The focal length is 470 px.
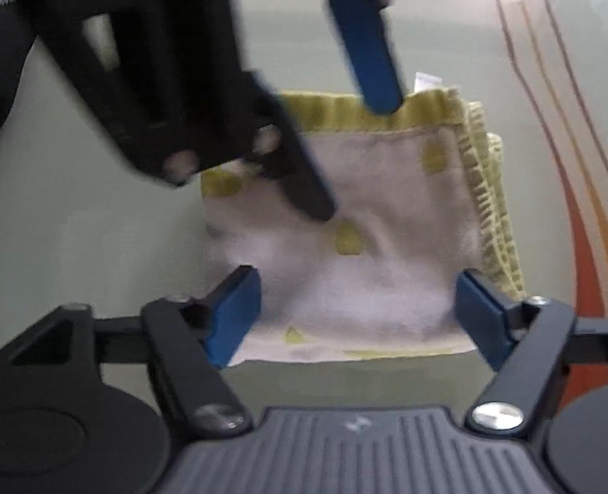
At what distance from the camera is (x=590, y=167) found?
0.242 metres

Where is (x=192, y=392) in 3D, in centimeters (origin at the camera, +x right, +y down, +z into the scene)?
(-1.6, 2.2, 6.7)

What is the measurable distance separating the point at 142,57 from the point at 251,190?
0.309ft

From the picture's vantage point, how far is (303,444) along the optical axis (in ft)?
0.183

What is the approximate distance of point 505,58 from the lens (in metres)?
0.267

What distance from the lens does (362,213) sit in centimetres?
16.6

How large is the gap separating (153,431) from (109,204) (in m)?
0.202

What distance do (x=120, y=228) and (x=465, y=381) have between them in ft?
0.595

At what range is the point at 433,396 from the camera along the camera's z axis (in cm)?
20.0

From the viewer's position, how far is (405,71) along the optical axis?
26.2 centimetres

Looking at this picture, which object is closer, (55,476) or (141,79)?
(55,476)

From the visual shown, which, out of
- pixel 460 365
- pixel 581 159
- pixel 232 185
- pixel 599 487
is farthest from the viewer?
pixel 581 159

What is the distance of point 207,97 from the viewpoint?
0.289 feet

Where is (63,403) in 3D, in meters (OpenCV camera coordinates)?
(-0.035, 0.024, 0.060)

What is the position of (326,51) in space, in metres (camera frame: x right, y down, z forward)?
(0.012, -0.116, 0.268)

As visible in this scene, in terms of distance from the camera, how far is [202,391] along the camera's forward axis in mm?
68

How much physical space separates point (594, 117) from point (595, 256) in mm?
97

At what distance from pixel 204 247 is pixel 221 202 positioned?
6.4 cm

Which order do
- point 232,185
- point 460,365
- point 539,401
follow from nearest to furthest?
point 539,401
point 232,185
point 460,365

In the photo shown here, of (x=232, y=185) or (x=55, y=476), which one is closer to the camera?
(x=55, y=476)

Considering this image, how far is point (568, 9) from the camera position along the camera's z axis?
0.948ft

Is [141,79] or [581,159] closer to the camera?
[141,79]

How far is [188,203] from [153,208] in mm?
19
